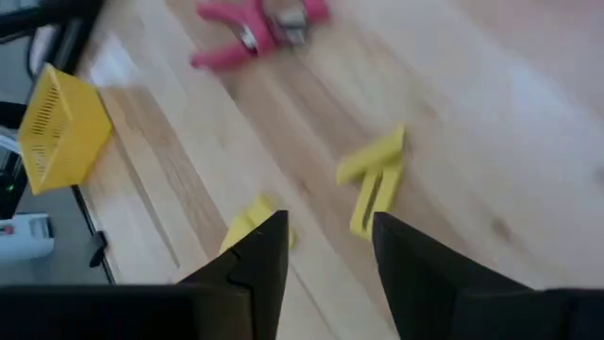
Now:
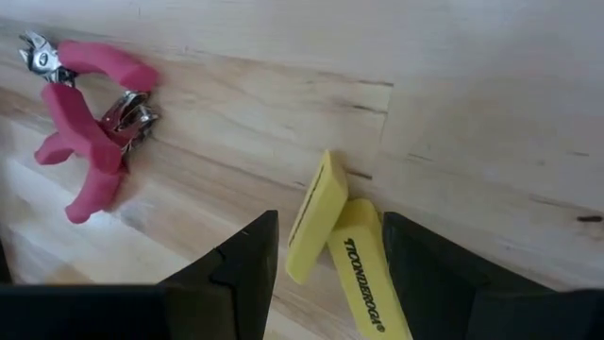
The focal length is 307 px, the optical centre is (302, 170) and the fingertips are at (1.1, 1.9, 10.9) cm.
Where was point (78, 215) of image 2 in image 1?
[195, 62]
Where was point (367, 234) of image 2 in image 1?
[394, 176]
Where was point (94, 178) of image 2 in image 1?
[235, 49]
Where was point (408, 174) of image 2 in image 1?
[433, 162]
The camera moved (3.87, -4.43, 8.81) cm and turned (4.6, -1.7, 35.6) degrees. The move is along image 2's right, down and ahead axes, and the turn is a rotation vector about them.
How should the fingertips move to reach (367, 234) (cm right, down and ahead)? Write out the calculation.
Same point in image 1: (394, 176)
Lens distortion: small
With the camera's turn undone = (394, 176) rotated by (-4.6, 1.7, -35.6) degrees = (397, 141)
Shift in y = 141 − 234 = -93 px
Pixels from centre = 141 − 170 = -29 px
Depth = (focal length × move down − pixels from centre × move ahead) / shift = (307 × (-4.43) − (-29) × 8.81) / (-93) = (-1360.01 − (-255.49)) / (-93) = -1104.52 / (-93) = 11.9 cm
Right of the camera = (x − centre x) × depth / focal length = (367 − 302) × 11.9 / 307 = 2.5 cm
Down from the camera = (y − centre y) × depth / focal length = (234 − 170) × 11.9 / 307 = 2.5 cm
Offset = (right, down, depth) − fingertips = (2.5, 2.5, 11.9) − (1.1, 1.9, 10.9) = (1.4, 0.6, 1.0) cm
Between the fingers? maybe
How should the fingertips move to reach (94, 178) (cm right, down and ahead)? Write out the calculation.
Same point in image 1: (235, 49)
Lens distortion: small
With the camera's turn undone = (235, 49) rotated by (-4.6, 1.7, -35.6) degrees = (196, 132)
Shift in x = 196 − 94 = 102 px
Pixels from centre = 196 − 302 = -106 px
Depth = (focal length × move right − pixels from centre × move ahead) / shift = (307 × 3.87 − (-106) × 8.81) / 102 = (1188.09 − (-933.86)) / 102 = 2121.95 / 102 = 20.8 cm
Right of the camera = (x − centre x) × depth / focal length = (94 − 302) × 20.8 / 307 = -14.1 cm
Down from the camera = (y − centre y) × depth / focal length = (178 − 170) × 20.8 / 307 = 0.5 cm
Offset = (right, down, depth) − fingertips = (-14.1, 0.5, 20.8) − (1.1, 1.9, 10.9) = (-15.2, -1.4, 9.9) cm
Between the fingers? no
